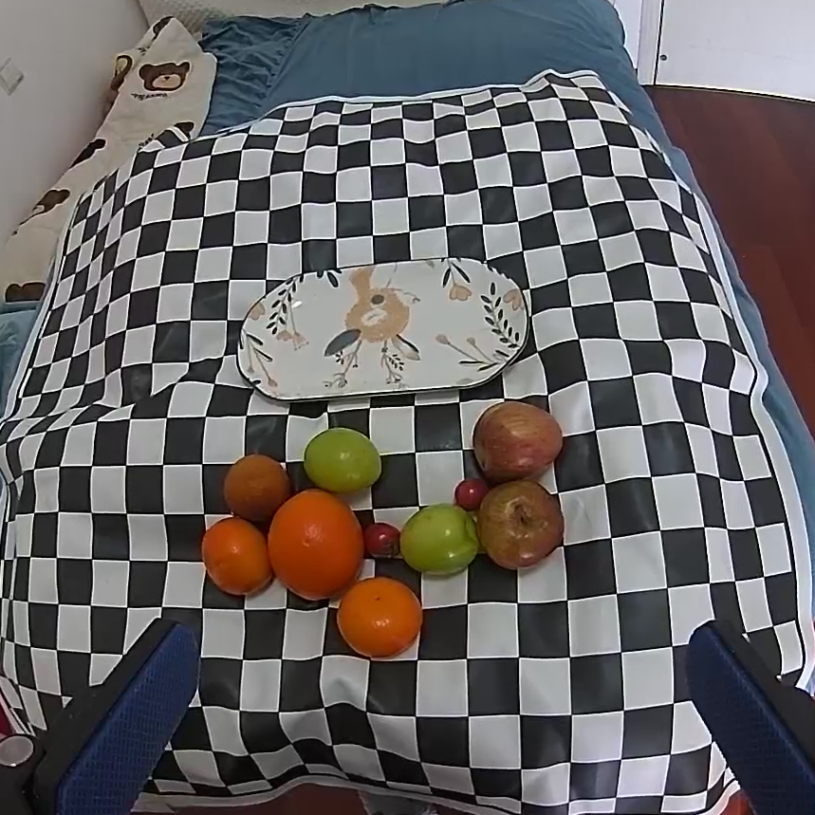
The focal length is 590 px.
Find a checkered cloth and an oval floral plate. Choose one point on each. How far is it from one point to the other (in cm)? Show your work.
Checkered cloth: pixel (589, 287), depth: about 53.4 cm
Oval floral plate: pixel (385, 329), depth: about 56.1 cm
Gap in the image plane: about 20.0 cm
Depth gap = 56.1 - 53.4 = 2.7 cm
Total distance = sqrt(gap in the image plane^2 + depth gap^2) = sqrt(20.0^2 + 2.7^2) = 20.2 cm
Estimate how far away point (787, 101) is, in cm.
179.1
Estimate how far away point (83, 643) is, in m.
0.450
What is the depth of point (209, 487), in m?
0.485
